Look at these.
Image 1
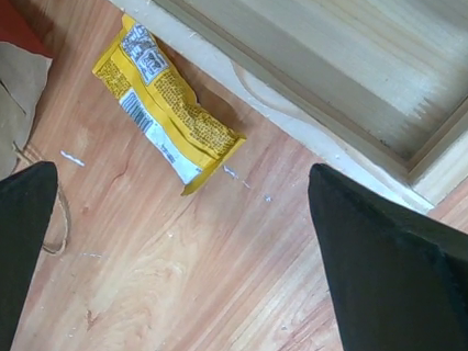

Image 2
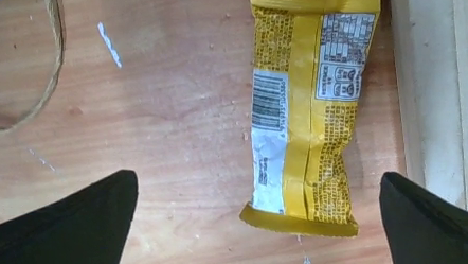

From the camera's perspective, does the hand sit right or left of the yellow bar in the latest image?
left

